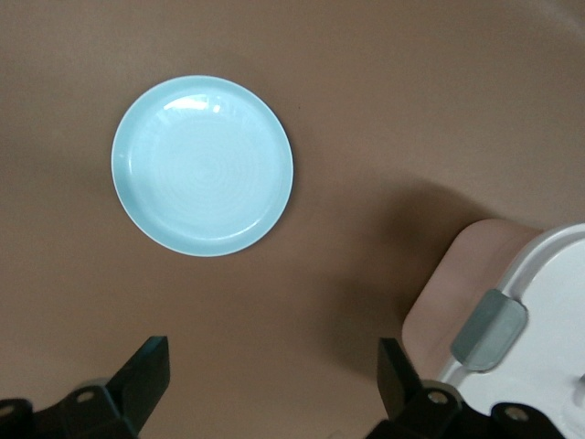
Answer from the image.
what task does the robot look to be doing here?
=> It may be getting ready to work with the dish or the lidded container on the table, though the exact task isn't clear.
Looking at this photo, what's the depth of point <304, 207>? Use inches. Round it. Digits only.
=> 16
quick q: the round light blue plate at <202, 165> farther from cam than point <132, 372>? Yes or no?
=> yes
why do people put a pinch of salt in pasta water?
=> It seasons the pasta as it cooks.
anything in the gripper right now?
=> Nothing visible, the fingers look open
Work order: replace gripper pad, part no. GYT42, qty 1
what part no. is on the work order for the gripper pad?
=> GYT42
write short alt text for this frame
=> Wrist-camera view of a brown surface with a light blue round dish, part of a pink container with a white lid, and two black gripper fingers.
